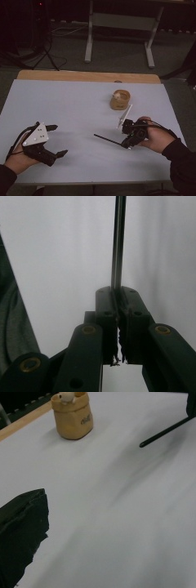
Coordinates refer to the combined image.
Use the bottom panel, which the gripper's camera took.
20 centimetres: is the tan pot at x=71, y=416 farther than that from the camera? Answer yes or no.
Yes

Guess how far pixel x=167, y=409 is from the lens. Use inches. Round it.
17 inches

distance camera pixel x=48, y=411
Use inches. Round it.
21 inches

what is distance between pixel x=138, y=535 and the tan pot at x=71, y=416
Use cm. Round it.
27 centimetres

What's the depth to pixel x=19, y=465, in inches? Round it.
14 inches

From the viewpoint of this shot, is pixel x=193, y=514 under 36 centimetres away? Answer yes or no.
Yes

